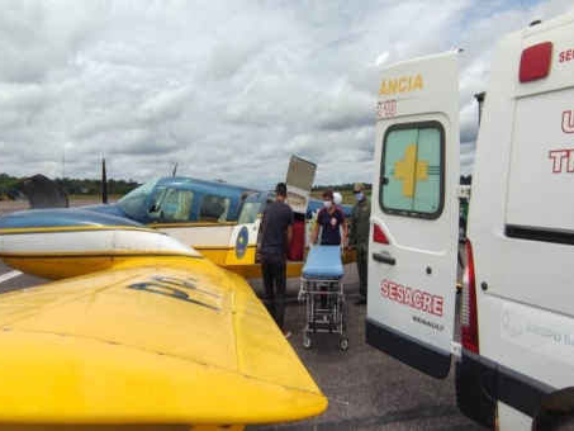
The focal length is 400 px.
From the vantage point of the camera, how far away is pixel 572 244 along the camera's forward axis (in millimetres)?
1792

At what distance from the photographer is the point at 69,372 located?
1508mm

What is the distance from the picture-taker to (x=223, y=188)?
22.3ft

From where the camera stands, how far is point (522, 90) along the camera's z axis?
6.62 ft

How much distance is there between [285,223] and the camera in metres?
5.49

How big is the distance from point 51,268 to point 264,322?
9.77 ft

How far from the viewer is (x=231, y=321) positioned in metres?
2.85

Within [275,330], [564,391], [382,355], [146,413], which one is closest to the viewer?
[146,413]

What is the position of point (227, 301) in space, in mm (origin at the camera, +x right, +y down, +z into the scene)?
(-527, 758, 3564)

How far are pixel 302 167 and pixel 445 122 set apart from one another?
5.06 m

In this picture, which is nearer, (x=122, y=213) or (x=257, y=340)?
(x=257, y=340)

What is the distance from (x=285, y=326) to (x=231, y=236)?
166 centimetres

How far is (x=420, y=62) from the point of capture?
2769mm

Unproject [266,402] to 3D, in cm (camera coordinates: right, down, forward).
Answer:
(-8, 77, 165)

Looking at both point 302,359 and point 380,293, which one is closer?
point 380,293

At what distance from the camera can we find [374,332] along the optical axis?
10.4 feet

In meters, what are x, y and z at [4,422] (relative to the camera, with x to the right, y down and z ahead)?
(-0.94, 0.69, 1.35)

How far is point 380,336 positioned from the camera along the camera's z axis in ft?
10.2

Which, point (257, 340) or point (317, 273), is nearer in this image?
point (257, 340)

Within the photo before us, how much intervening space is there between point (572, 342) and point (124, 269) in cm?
395

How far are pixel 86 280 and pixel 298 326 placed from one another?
3.26m

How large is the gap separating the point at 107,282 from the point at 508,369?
292 centimetres

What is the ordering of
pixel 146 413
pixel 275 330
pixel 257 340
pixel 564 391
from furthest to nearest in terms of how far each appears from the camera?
pixel 275 330
pixel 257 340
pixel 564 391
pixel 146 413
